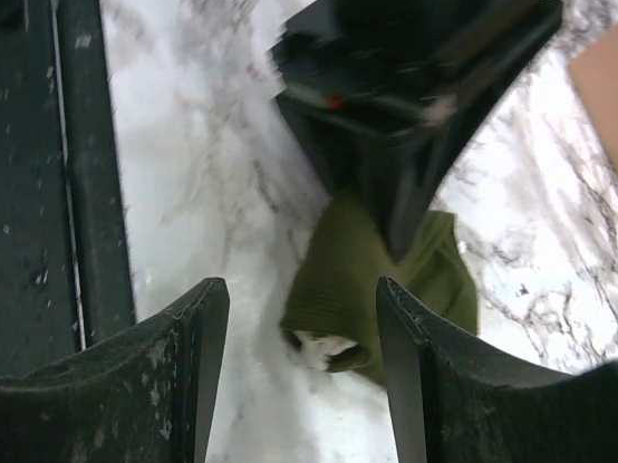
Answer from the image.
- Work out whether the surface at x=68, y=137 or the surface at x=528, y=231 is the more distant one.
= surface at x=528, y=231
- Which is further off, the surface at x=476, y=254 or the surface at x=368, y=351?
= surface at x=476, y=254
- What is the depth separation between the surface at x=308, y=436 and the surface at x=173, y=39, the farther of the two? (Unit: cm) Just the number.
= 4.7
